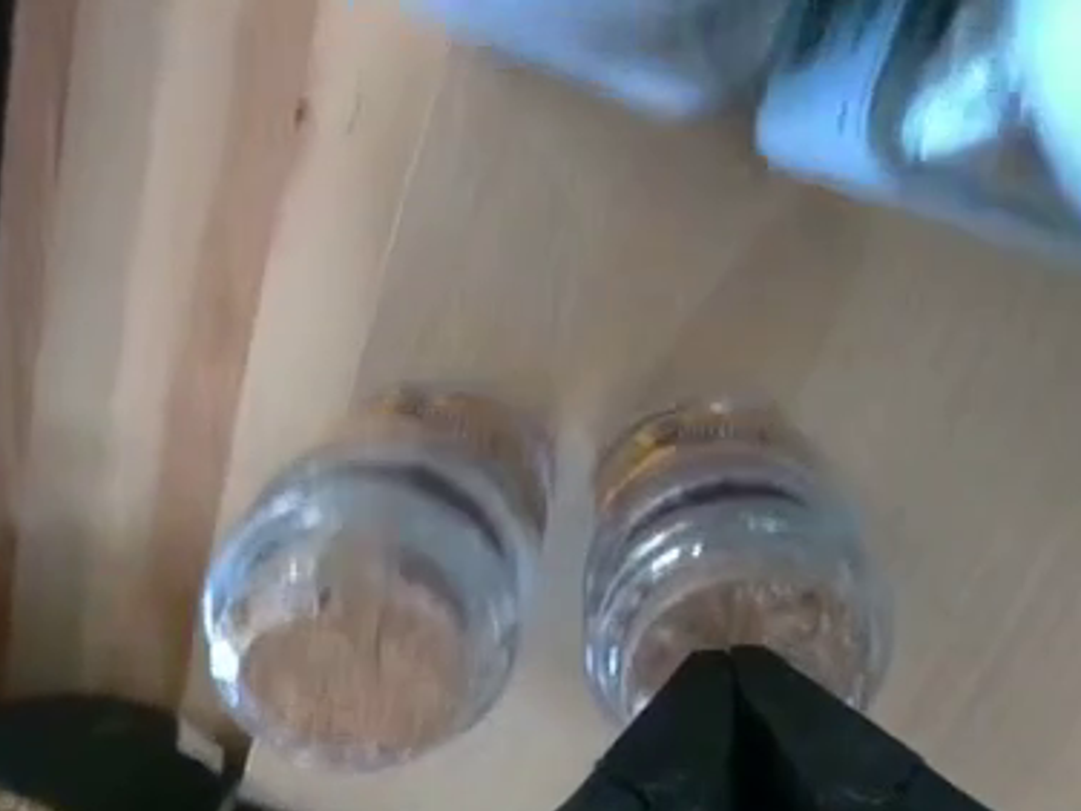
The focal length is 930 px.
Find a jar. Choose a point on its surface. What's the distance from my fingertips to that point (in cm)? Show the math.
Where the fingertips would meet: at (722, 687), depth ≈ 11.0 cm
Jar: at (372, 573), depth ≈ 10.5 cm
Forward = object depth − fingertip depth = 10.5 − 11.0 = -0.5 cm
Right of the fingertips ≈ -4.0 cm
Down from the fingertips ≈ -1.4 cm
Straight-line distance = √(forward² + right² + down²) = √((-0.5)² + (-4.0)² + (-1.4)²) = 4.3 cm
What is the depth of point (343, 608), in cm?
10.4
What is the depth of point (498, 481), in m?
0.132
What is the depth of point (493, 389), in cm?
15.6
